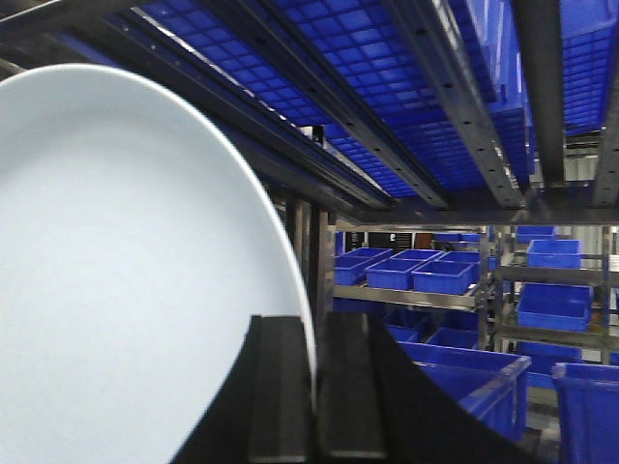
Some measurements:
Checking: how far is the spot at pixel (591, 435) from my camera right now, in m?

Around 0.68 metres.

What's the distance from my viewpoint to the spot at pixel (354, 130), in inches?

28 inches.

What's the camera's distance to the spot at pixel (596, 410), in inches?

That's 27 inches.

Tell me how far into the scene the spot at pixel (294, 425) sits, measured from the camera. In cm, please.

The camera is 8 centimetres from the spot at pixel (294, 425).

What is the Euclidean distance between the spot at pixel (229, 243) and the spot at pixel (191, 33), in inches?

17 inches

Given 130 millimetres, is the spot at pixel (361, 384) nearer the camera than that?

yes

